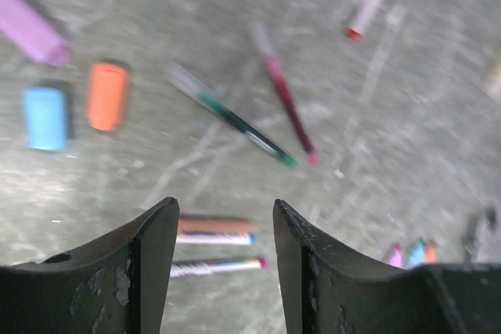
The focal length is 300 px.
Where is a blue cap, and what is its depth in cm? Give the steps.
Location: (44, 109)
Edge pixels: (43, 87), (47, 149)
Span in the image = sqrt((47 - 43)**2 + (149 - 87)**2) = 62 px
True span ~ 4.1 cm
Depth = focal length * true span / span in the image = 300 * 4.1 / 62 = 19.8 cm
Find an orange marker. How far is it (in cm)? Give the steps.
Location: (108, 76)
Edge pixels: (100, 129), (111, 64)
Span in the image = sqrt((111 - 100)**2 + (129 - 64)**2) = 66 px
True span ~ 4.6 cm
Depth = focal length * true span / span in the image = 300 * 4.6 / 66 = 20.9 cm
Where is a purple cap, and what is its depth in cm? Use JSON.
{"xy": [10, 14], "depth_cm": 17.5}
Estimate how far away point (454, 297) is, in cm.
3.2
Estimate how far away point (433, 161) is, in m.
0.374
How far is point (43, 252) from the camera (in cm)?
23.7
